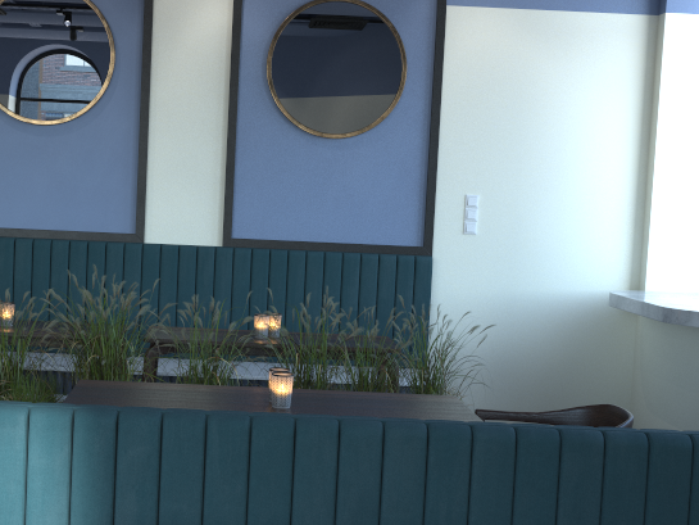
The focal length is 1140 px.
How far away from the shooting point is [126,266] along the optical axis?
6858 millimetres

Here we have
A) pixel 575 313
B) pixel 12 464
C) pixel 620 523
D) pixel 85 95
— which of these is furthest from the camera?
pixel 575 313

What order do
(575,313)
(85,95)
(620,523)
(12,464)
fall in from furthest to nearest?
(575,313)
(85,95)
(620,523)
(12,464)

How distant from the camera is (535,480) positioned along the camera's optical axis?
2871 mm

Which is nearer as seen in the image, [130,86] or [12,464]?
[12,464]

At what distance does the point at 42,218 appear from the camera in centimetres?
686

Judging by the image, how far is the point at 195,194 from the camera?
6.95m

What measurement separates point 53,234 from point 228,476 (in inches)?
173

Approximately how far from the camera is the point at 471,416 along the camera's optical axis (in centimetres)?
404

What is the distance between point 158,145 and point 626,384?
328 cm

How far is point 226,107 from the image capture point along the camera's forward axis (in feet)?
22.8

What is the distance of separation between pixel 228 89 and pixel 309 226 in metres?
0.98

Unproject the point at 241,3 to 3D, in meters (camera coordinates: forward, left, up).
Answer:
(6.88, 0.65, 1.57)

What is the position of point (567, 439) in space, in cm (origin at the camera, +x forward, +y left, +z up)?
(288, -54, -44)

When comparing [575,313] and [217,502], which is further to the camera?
[575,313]

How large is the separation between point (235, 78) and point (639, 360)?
3.02m

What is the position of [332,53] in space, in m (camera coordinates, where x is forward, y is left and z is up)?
(6.98, 0.11, 1.28)

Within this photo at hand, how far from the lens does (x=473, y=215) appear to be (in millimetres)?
7142

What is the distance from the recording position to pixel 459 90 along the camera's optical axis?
23.3 ft

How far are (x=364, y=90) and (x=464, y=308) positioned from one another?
149cm

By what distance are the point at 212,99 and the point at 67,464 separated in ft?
14.6

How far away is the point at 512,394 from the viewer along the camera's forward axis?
7250 millimetres
